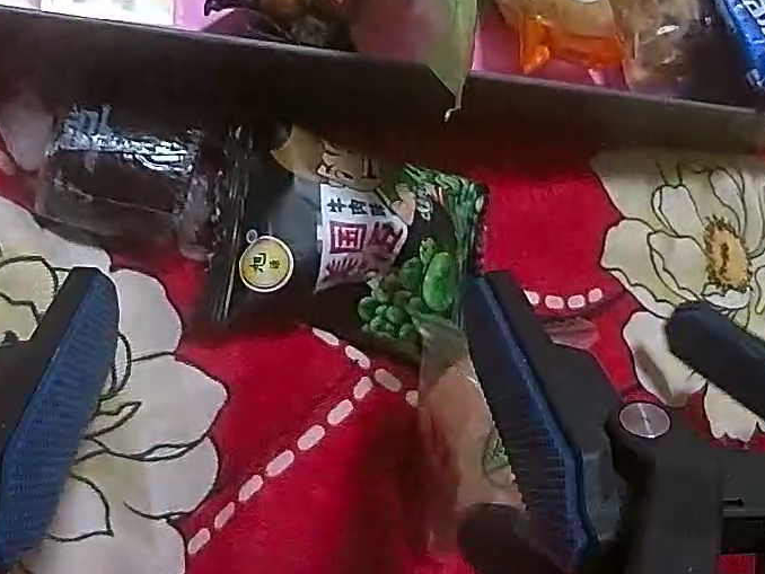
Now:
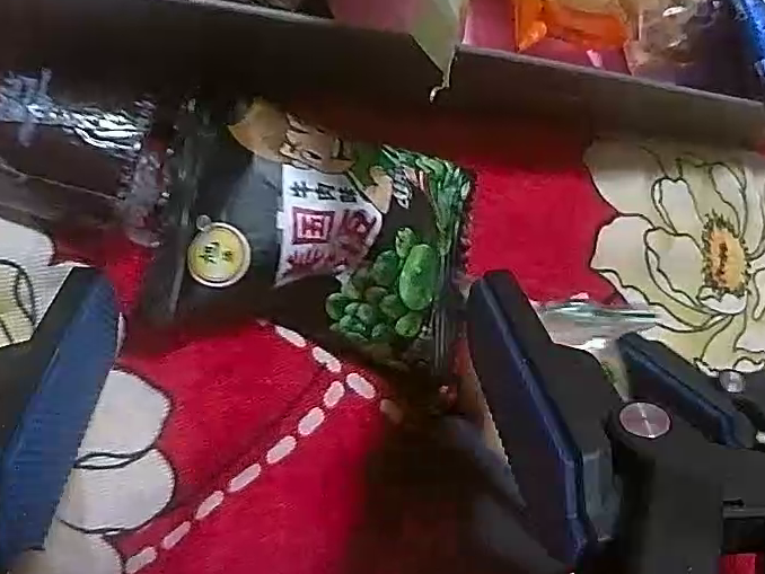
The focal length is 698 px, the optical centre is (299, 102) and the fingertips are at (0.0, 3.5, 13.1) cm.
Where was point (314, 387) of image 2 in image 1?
[344, 381]
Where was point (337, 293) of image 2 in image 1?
[368, 297]
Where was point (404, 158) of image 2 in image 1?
[425, 176]
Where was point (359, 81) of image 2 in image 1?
[381, 107]
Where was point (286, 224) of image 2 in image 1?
[324, 236]
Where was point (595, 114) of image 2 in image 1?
[599, 128]
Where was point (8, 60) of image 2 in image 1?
[71, 96]
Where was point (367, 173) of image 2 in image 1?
[393, 190]
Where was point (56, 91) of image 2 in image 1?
[116, 123]
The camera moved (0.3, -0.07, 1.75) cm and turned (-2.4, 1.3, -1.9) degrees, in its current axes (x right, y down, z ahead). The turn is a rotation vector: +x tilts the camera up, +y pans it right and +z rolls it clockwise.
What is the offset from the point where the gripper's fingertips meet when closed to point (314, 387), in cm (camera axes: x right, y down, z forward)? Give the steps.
Same point in image 1: (344, 381)
Lens distortion: large, but it mostly cancels out here
With the camera's turn undone = (344, 381) rotated by (2.4, -1.3, 1.9) degrees = (319, 348)
Disparity in y = 348 - 387 = -39 px
Pixels from centre = 348 - 102 = 246 px
Depth = (focal length × move down - pixels from centre × move ahead) / disparity = (698 × (-0.07) - 246 × 1.75) / (-39) = (-48.86 - 430.5) / (-39) = -479.36 / (-39) = 12.3 cm
Right of the camera ≈ 0.3 cm
Down from the camera ≈ 5.3 cm
From the fingertips = (right, down, depth) - fingertips = (0.3, 5.3, 12.3) - (0.0, 3.5, 13.1) = (0.3, 1.8, -0.8) cm
If I closed now, would that point be between the fingertips? maybe
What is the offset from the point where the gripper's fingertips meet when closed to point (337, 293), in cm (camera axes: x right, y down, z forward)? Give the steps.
Same point in image 1: (368, 297)
Lens distortion: too large to triangulate
Depth by eye ≈ 12.9 cm
Right of the camera = (x - centre x) × depth / focal length = (337 - 299) × 12.9 / 698 = 0.7 cm
Down from the camera = (y - centre y) × depth / focal length = (293 - 102) × 12.9 / 698 = 3.5 cm
From the fingertips = (right, down, depth) - fingertips = (0.7, 3.5, 12.9) - (0.0, 3.5, 13.1) = (0.7, 0.0, -0.2) cm
If I closed now, would that point be between the fingertips? yes
